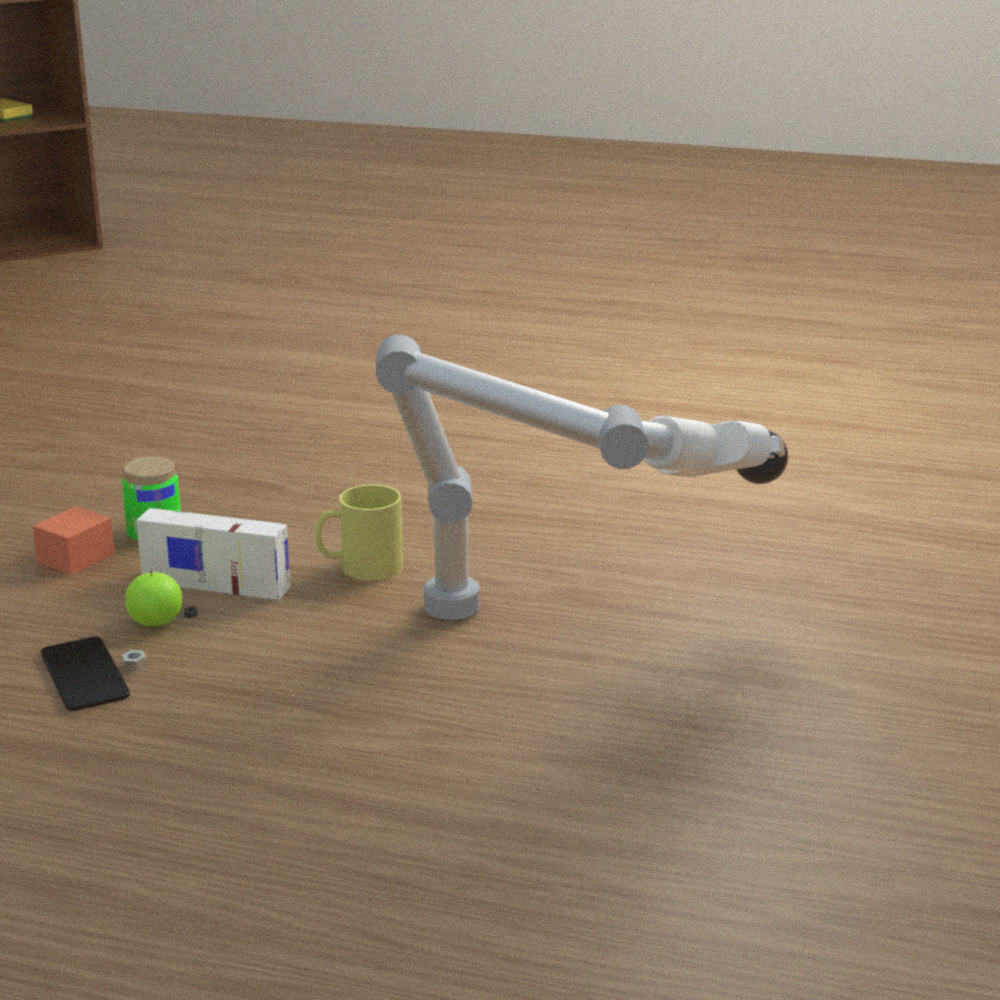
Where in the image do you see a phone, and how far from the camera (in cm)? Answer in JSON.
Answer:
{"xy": [84, 673], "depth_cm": 202.5}

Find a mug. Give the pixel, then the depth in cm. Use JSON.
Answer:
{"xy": [367, 532], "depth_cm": 223.3}

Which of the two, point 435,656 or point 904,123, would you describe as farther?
point 904,123

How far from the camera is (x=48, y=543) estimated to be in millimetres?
2283

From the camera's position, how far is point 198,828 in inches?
69.03

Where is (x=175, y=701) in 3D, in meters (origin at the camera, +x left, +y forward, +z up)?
(0.377, 1.982, -0.234)

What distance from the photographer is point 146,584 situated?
2.118 meters

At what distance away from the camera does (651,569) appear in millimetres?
2289

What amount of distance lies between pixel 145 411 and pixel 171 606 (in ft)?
2.539

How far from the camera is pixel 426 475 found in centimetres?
209.7

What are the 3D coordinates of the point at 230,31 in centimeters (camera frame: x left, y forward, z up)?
(77.0, 487.6, 133.8)

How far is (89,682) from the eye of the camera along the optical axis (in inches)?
78.98

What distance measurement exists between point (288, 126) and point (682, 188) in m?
1.271

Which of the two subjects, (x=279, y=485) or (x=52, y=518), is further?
(x=279, y=485)

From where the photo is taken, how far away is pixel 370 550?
2243 mm

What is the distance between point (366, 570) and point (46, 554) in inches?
17.13

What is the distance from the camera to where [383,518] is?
2.230 metres

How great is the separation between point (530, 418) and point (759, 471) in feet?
1.064

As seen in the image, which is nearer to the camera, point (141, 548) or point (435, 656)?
point (435, 656)
